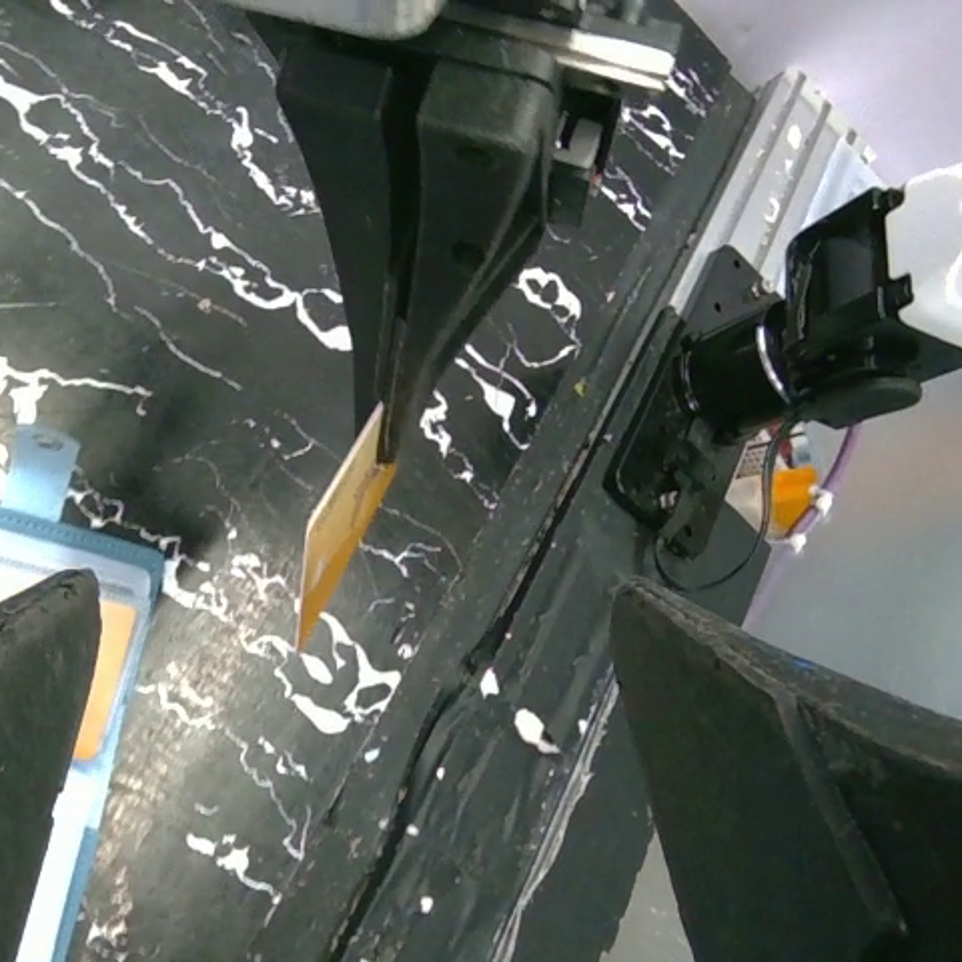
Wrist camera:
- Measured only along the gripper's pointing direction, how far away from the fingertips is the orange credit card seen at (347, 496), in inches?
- ~2.7in
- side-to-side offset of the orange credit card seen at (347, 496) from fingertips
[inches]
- 0.1in left
